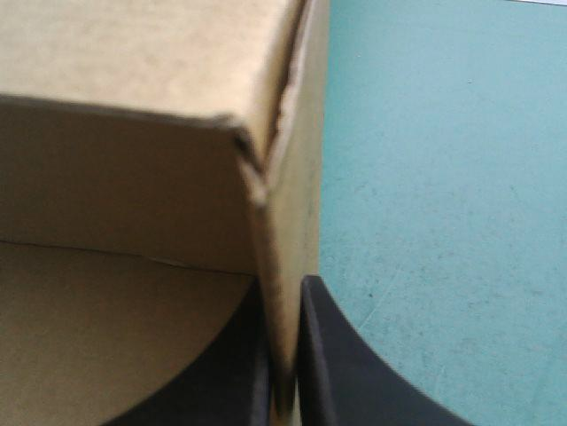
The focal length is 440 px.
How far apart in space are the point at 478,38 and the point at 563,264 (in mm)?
205

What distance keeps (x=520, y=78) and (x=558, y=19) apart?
3.51 inches

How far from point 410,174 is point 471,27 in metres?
0.170

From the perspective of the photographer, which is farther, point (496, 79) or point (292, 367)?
point (496, 79)

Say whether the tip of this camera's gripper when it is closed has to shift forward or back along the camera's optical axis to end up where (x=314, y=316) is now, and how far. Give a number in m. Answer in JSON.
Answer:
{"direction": "back", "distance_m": 0.028}

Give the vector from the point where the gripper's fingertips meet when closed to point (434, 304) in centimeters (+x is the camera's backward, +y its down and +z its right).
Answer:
(-11.6, 2.9, 8.1)

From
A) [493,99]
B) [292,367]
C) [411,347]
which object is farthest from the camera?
[493,99]

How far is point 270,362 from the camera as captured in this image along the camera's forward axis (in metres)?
0.082

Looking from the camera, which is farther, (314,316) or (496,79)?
(496,79)

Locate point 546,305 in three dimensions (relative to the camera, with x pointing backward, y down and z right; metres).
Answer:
(-0.233, 0.060, 0.139)

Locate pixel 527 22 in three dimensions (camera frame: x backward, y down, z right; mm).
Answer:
(-373, -143, 207)

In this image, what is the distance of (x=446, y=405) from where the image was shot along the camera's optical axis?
210 millimetres

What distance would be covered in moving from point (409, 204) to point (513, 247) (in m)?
0.062

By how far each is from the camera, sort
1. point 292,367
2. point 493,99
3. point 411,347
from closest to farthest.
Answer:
point 292,367, point 411,347, point 493,99

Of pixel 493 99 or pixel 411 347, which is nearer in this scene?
pixel 411 347

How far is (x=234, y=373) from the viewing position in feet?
0.242

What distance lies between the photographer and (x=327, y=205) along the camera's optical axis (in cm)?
28.0

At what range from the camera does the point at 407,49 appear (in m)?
0.364

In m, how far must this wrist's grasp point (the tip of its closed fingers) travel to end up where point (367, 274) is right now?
0.138

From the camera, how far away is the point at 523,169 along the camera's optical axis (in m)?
0.285

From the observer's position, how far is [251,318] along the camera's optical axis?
0.308 feet

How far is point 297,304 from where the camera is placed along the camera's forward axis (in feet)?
0.325

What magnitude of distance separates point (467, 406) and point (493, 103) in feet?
0.693

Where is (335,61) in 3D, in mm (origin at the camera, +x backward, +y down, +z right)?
(-361, -107, 44)

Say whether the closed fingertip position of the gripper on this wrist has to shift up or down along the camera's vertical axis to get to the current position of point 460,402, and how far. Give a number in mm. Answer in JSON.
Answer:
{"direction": "down", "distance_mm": 68}

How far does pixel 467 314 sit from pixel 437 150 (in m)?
0.114

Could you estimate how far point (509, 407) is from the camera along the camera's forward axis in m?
0.207
